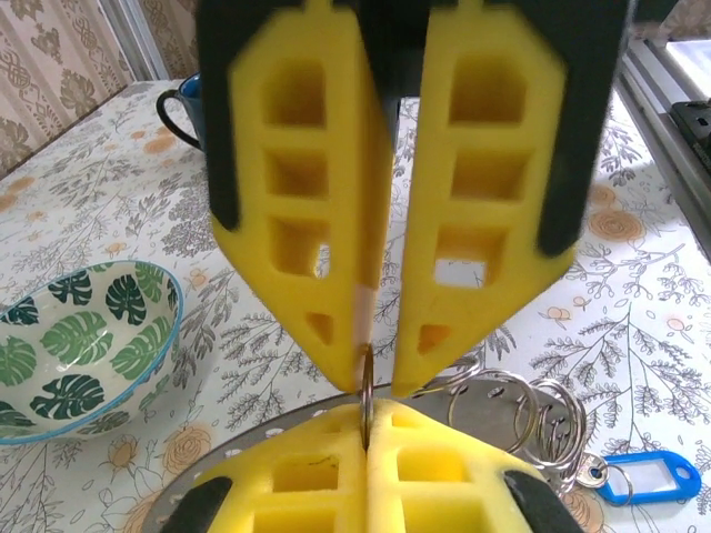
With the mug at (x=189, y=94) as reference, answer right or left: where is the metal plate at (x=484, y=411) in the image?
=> Right
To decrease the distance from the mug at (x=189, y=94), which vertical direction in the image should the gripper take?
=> Up
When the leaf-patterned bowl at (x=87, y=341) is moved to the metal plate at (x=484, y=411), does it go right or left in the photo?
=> Right
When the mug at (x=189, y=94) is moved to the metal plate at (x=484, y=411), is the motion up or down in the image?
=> Down
